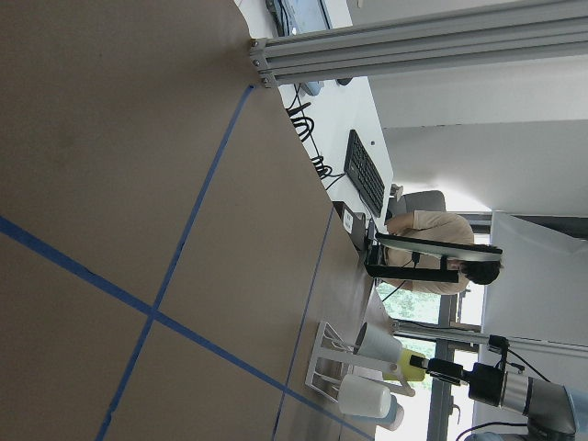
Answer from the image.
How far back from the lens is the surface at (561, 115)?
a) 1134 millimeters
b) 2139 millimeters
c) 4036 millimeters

b)

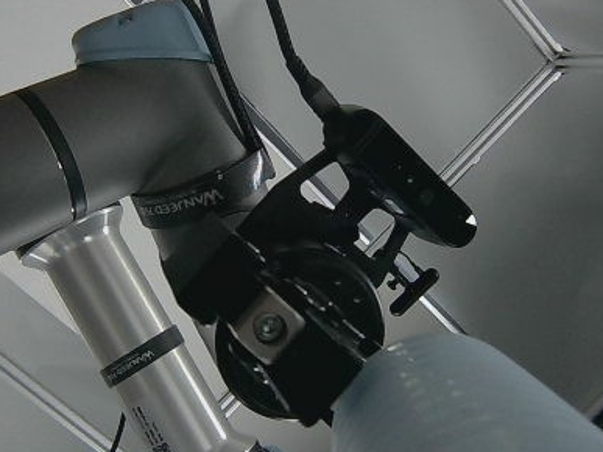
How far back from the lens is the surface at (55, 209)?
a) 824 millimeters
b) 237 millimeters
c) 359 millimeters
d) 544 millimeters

c)

